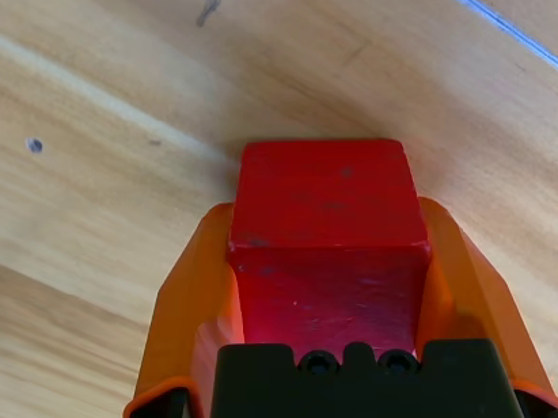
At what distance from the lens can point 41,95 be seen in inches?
5.41

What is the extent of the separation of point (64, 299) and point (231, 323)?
102 mm

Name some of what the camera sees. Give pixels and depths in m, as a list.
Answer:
- red cube (327, 227): 0.111 m
- wooden table (19, 63): 0.132 m

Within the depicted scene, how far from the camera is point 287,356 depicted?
0.262ft

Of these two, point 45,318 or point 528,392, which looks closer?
point 528,392

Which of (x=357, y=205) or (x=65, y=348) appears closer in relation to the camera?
(x=357, y=205)

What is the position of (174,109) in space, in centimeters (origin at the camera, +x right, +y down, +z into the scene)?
(-2.7, -2.6, 13.7)

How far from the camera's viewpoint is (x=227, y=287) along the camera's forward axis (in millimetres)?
108

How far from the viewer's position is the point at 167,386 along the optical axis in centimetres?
8.8

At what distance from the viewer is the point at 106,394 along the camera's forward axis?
0.711ft

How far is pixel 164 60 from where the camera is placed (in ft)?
0.42

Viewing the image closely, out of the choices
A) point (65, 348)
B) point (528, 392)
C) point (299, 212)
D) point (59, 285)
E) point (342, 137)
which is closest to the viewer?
point (528, 392)

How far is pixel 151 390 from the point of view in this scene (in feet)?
0.29

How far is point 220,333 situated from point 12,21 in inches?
3.53

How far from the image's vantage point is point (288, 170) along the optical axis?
0.413 feet

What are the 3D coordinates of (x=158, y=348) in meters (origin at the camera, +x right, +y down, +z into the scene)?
(-0.021, 0.025, 0.096)

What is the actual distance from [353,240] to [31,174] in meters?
0.10
